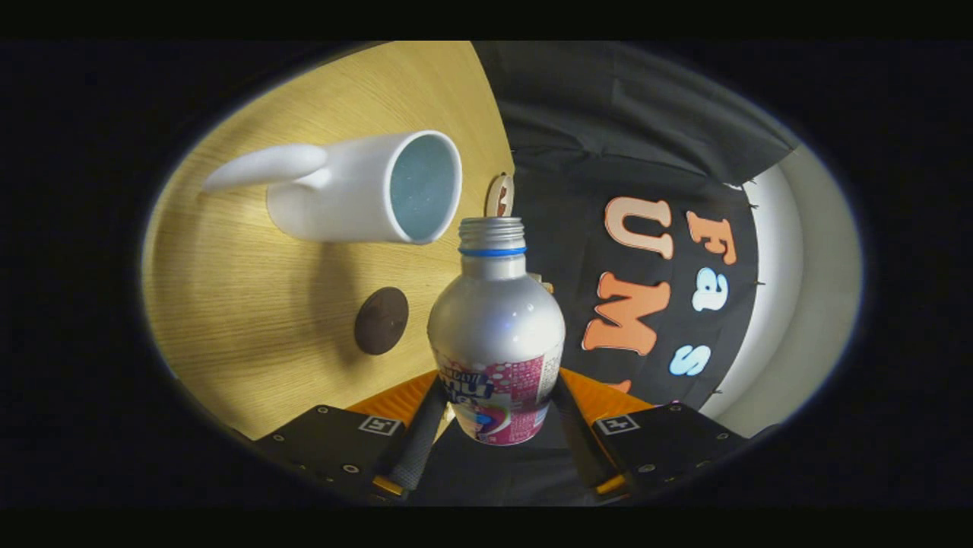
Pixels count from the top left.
(1) the bottle how wide
Reply in plain English.
Solution: It measures about 2.5 inches.
